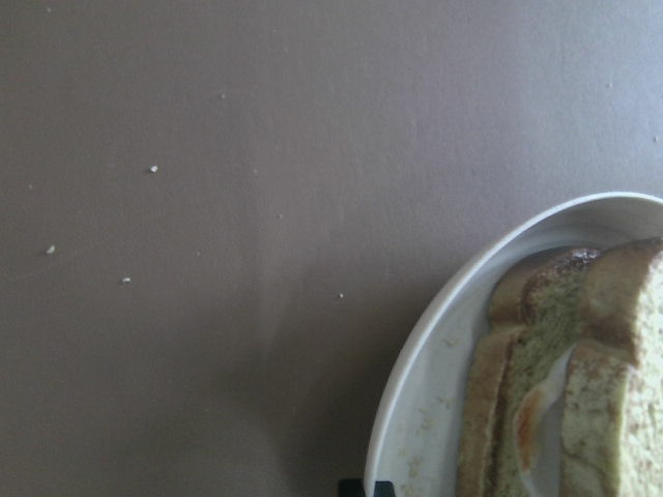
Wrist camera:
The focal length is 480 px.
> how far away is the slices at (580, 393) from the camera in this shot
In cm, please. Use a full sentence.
The slices at (580, 393) is at a depth of 15.6 cm.
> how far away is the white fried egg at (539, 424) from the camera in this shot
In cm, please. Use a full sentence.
The white fried egg at (539, 424) is at a depth of 16.6 cm.
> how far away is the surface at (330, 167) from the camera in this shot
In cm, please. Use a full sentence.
The surface at (330, 167) is at a depth of 22.3 cm.
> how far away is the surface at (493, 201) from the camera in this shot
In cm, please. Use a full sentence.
The surface at (493, 201) is at a depth of 25.6 cm.
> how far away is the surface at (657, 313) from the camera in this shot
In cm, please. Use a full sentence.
The surface at (657, 313) is at a depth of 15.5 cm.
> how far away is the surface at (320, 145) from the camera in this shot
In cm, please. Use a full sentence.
The surface at (320, 145) is at a depth of 22.1 cm.
